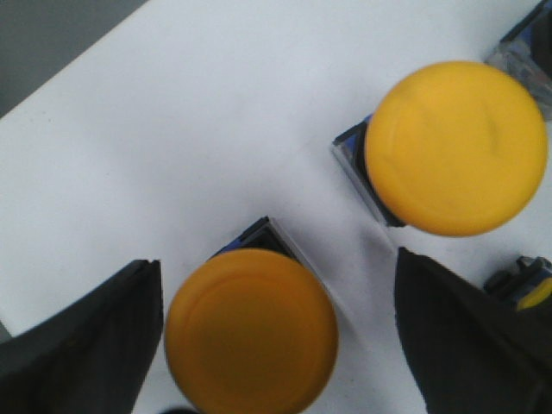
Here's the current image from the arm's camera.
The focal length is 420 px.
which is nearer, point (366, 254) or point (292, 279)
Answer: Point (292, 279)
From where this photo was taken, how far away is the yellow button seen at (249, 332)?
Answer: ~3.6 in
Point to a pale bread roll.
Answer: I'd need a view that shows the pale bread roll, and this one doesn't.
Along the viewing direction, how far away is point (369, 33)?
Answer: ~6.6 in
